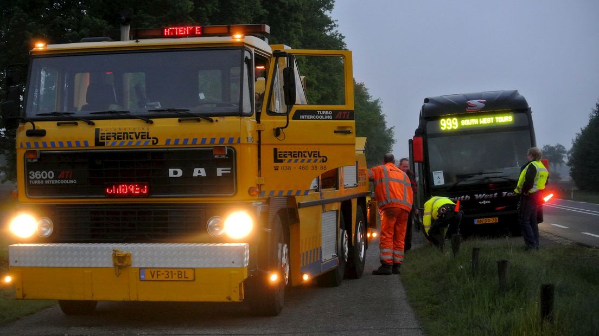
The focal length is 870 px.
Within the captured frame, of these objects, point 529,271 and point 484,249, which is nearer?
point 529,271

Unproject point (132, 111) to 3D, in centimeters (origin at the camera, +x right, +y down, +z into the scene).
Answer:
(-159, -53, 827)

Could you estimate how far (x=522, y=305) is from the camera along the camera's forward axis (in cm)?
789

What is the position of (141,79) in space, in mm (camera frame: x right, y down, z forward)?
(-1533, -860, 8422)

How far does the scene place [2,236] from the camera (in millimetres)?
19094

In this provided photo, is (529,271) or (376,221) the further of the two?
(376,221)

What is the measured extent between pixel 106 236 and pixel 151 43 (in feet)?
6.33

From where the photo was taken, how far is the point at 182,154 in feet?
26.6

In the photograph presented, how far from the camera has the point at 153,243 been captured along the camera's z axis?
320 inches

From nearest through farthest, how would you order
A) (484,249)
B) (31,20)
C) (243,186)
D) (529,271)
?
(243,186), (529,271), (484,249), (31,20)

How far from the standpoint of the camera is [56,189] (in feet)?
27.4

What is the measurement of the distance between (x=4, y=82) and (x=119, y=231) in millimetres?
20871

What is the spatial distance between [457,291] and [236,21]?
72.6 ft

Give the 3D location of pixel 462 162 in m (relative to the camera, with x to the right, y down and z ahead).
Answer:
(3.58, -0.13, 19.08)

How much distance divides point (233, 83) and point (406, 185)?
529 centimetres

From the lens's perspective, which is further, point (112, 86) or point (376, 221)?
point (376, 221)

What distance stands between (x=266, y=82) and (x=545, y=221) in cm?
2042

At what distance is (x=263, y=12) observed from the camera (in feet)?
103

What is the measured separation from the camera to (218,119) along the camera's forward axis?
8070 millimetres

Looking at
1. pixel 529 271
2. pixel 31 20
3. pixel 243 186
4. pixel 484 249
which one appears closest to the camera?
pixel 243 186

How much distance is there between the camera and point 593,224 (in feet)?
86.9

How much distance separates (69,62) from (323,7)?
44.8 meters

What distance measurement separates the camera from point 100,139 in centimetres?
821
